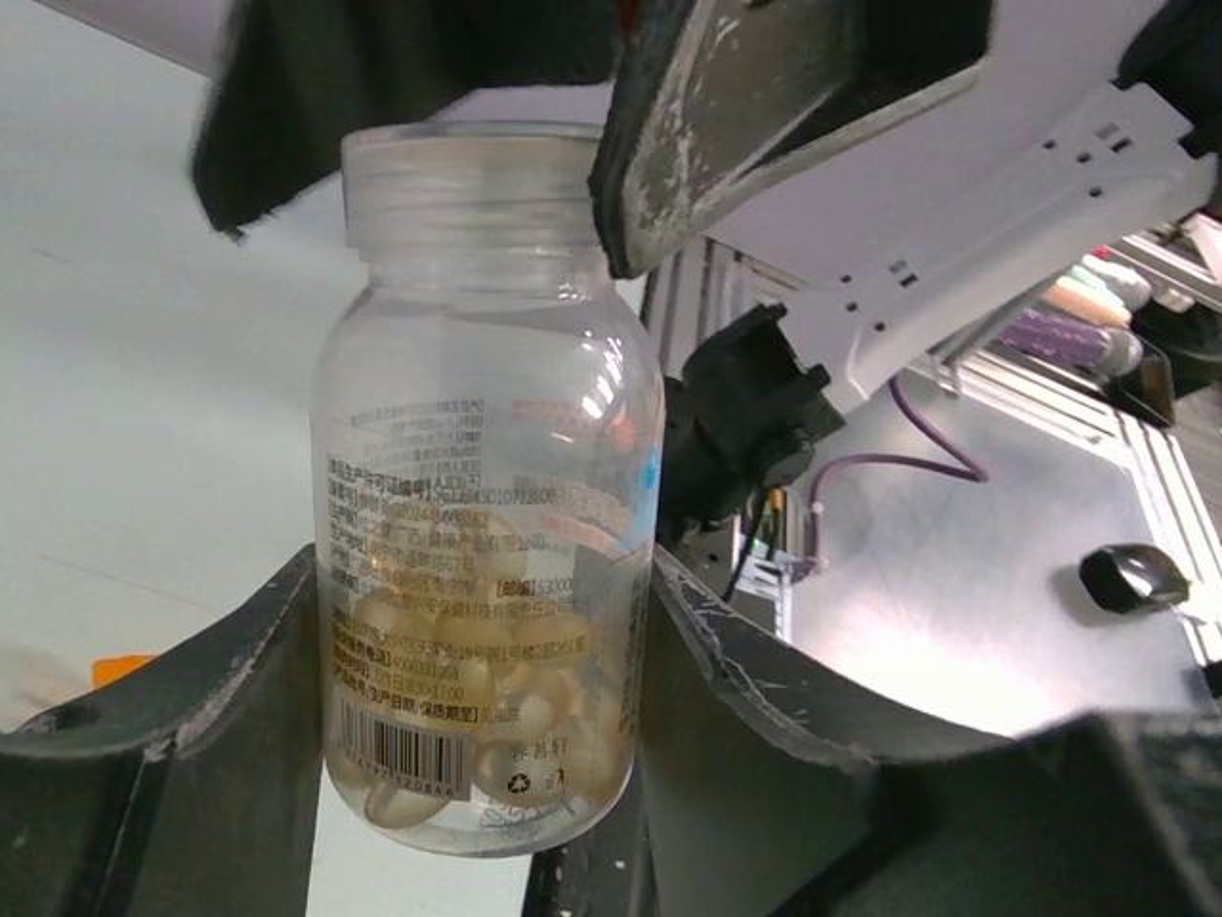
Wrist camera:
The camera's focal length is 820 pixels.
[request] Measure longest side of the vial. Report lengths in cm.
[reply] about 9.3 cm
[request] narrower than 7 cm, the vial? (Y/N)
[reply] Y
